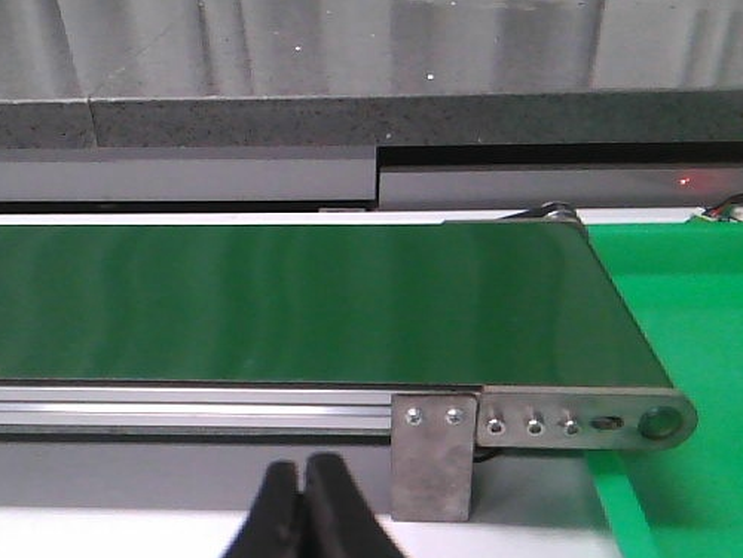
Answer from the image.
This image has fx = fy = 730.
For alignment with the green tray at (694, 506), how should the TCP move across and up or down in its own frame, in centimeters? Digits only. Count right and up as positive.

16.7, -11.8

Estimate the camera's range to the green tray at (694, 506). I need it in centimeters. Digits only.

31.8

